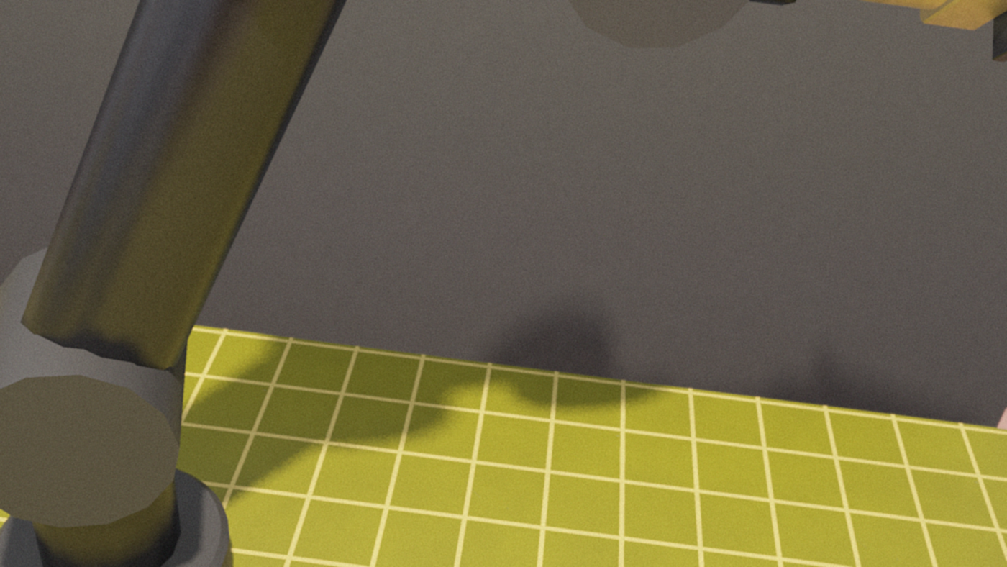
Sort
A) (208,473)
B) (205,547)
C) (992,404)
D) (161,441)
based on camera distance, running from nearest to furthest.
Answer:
(161,441) < (205,547) < (208,473) < (992,404)

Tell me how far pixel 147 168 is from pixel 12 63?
20.96 inches

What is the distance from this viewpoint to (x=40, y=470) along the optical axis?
18.41 inches

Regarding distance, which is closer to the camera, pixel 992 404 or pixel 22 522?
pixel 22 522

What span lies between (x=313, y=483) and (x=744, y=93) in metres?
0.42

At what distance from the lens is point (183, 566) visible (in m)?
0.55

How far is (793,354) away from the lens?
0.96 metres

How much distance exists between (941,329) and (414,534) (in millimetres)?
520

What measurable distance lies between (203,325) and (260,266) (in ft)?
0.30

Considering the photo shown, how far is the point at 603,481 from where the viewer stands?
0.68 m

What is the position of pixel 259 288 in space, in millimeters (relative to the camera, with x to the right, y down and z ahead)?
(-212, 5, 970)

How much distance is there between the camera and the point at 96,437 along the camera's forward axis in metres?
0.46

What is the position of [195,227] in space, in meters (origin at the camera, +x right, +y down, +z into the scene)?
(-0.119, -0.022, 0.430)

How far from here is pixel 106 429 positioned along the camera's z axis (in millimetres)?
461

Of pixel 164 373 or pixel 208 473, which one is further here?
pixel 208 473

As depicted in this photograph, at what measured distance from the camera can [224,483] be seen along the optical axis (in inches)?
25.48

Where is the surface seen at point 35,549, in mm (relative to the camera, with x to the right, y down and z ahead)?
(-232, 132, 555)

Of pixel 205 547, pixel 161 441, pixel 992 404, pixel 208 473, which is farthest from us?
pixel 992 404

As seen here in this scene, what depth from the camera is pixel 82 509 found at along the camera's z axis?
1.590ft

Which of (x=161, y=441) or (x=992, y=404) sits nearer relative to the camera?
(x=161, y=441)

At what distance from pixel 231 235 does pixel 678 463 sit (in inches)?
13.75

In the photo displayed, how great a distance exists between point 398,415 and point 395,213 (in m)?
0.25

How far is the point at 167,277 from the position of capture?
44.1 cm
